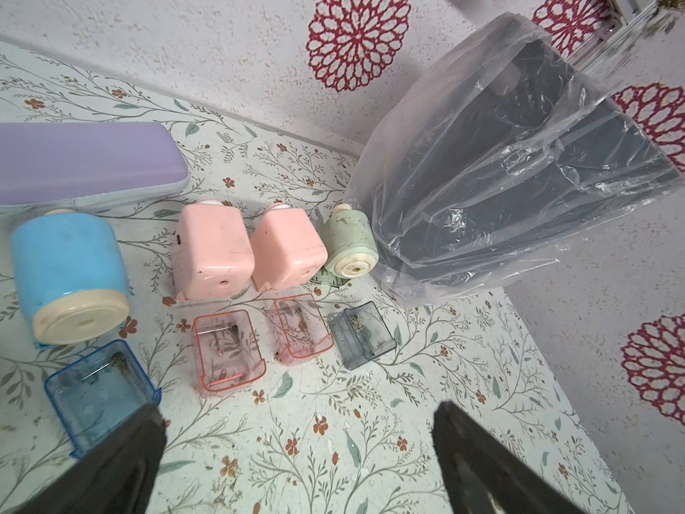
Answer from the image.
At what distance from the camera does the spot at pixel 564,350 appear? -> 65.8 centimeters.
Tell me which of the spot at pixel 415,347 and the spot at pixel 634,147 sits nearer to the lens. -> The spot at pixel 634,147.
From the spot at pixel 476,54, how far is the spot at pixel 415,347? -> 32.3 centimeters.
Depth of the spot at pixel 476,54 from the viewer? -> 30.4 centimeters.
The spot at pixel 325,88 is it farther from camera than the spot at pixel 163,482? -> Yes.
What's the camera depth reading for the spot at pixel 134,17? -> 33.2 centimeters.
